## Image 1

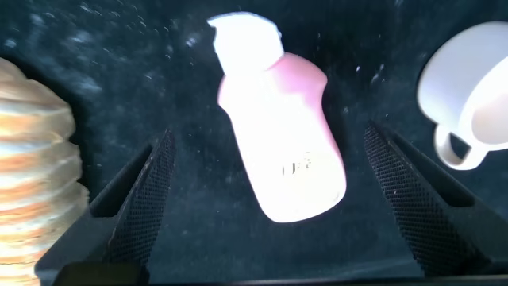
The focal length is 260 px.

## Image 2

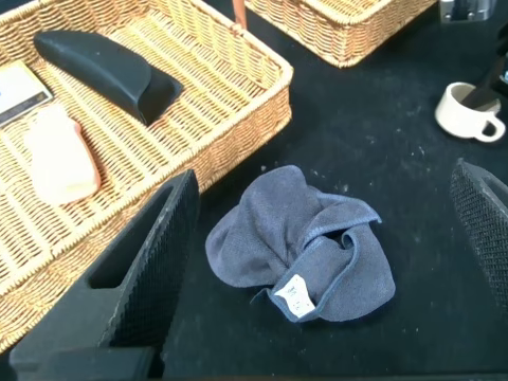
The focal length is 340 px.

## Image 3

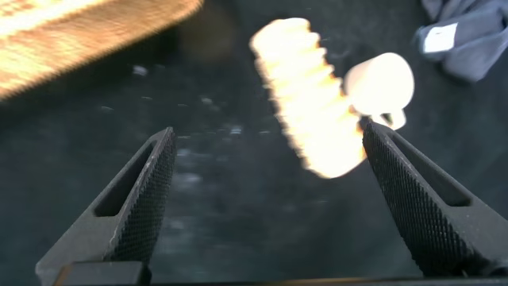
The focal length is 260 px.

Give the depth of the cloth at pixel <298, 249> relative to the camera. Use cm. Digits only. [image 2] 26.8
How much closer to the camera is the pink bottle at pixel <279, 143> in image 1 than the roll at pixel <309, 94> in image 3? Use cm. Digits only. 9.1
